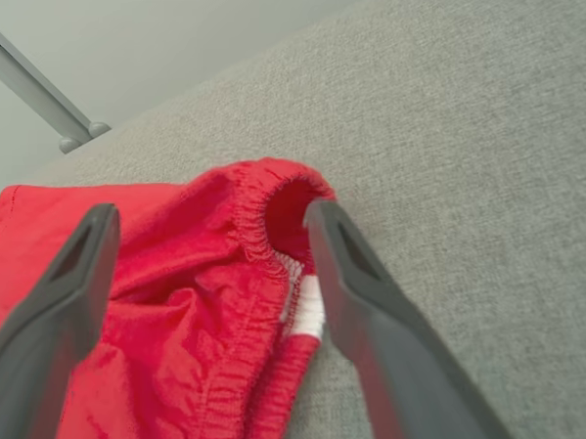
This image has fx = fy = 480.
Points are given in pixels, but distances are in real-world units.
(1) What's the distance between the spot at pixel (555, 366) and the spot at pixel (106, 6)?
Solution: 0.623 metres
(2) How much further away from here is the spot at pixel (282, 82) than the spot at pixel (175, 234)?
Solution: 0.098 metres
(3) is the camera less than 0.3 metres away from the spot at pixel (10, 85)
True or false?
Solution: false
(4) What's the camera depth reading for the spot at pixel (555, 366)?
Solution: 0.138 metres
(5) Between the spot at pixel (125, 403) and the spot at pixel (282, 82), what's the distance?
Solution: 0.196 metres
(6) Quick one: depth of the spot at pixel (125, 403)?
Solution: 0.161 metres
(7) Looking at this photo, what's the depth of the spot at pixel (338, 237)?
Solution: 0.098 metres
